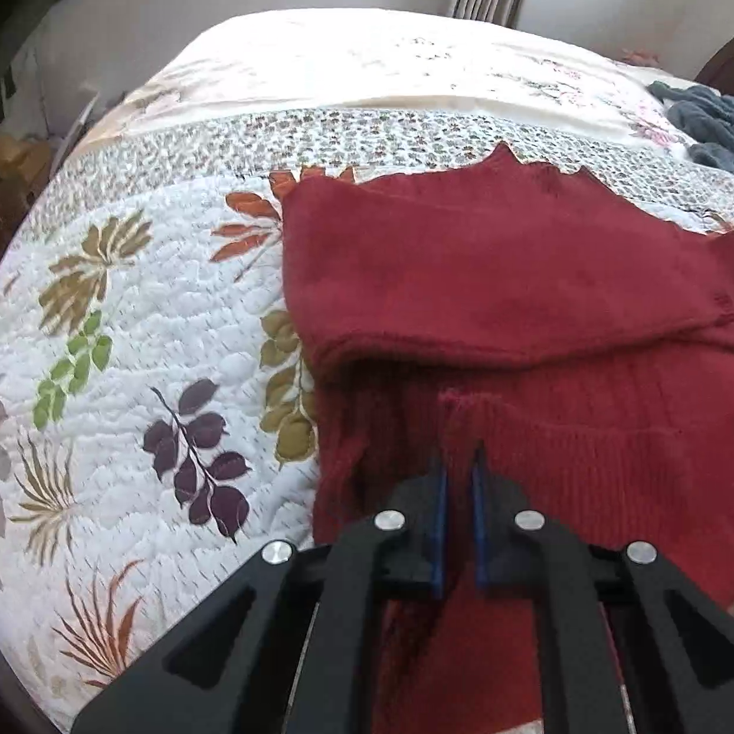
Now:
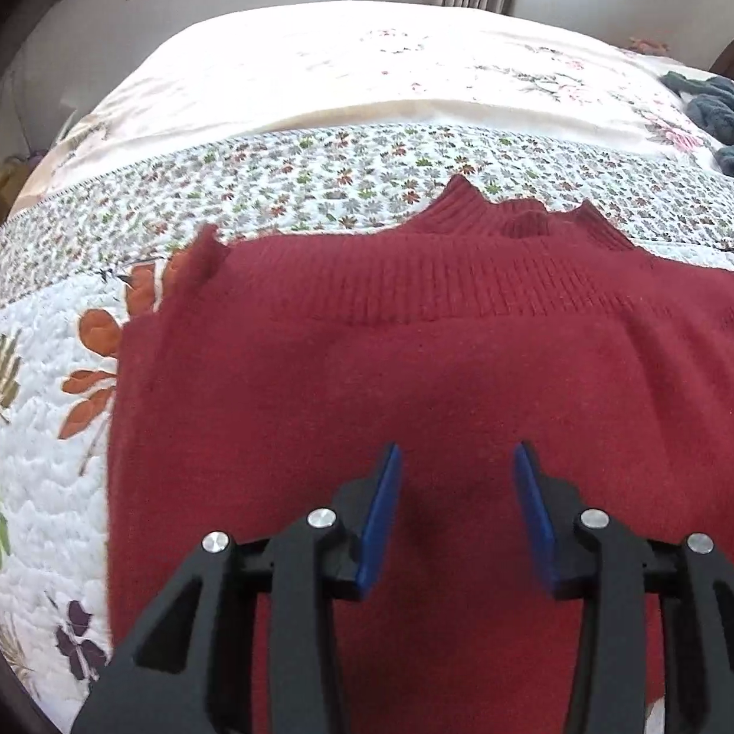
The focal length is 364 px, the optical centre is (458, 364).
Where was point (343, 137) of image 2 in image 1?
[411, 116]
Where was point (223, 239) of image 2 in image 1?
[342, 165]
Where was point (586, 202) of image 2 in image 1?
[584, 169]
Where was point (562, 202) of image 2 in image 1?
[566, 168]
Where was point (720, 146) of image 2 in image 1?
[694, 143]
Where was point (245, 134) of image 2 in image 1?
[334, 106]
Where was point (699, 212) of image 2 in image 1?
[667, 184]
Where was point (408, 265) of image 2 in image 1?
[480, 186]
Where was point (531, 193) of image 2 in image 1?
[546, 161]
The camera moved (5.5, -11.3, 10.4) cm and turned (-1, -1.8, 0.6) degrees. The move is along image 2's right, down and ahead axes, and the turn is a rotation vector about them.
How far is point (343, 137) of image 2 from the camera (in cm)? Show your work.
Same point in image 1: (411, 116)
Lens distortion: too large to triangulate
Estimated depth ≈ 27.9 cm
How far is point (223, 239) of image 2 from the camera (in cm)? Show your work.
Same point in image 1: (342, 165)
Lens distortion: too large to triangulate
Estimated depth ≈ 20.0 cm
